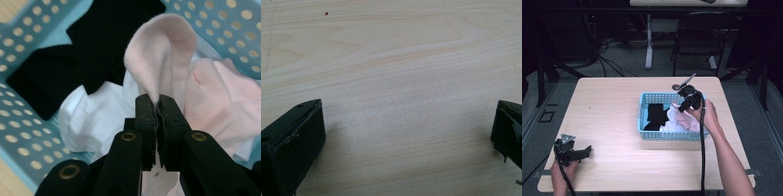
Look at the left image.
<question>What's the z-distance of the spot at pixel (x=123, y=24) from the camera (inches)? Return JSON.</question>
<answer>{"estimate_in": 7.8}</answer>
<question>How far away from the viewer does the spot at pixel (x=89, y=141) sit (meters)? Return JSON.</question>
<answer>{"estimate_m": 0.200}</answer>
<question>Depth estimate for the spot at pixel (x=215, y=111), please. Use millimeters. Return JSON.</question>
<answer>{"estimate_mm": 165}</answer>
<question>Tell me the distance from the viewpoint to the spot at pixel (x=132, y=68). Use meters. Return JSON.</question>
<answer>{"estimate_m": 0.099}</answer>
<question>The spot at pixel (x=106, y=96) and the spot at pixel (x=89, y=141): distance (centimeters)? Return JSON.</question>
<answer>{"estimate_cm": 5.4}</answer>
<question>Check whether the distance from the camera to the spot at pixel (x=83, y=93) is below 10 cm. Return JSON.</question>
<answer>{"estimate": false}</answer>
